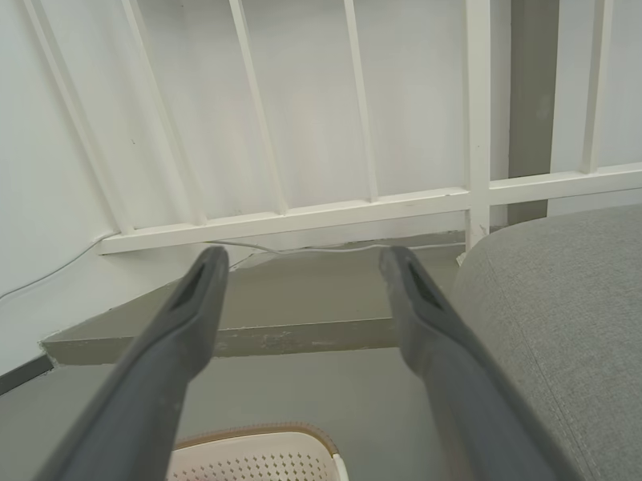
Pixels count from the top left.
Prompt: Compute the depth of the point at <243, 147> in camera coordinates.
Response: Roughly 1020 millimeters from the viewpoint.

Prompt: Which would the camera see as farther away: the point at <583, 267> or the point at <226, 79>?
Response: That's the point at <226, 79>.

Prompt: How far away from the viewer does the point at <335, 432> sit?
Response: Approximately 647 millimeters.

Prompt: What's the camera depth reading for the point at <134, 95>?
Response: Approximately 868 millimeters.

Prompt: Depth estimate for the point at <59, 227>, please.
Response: Maybe 842 millimeters.

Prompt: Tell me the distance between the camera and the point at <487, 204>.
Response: Roughly 791 millimeters from the viewpoint.

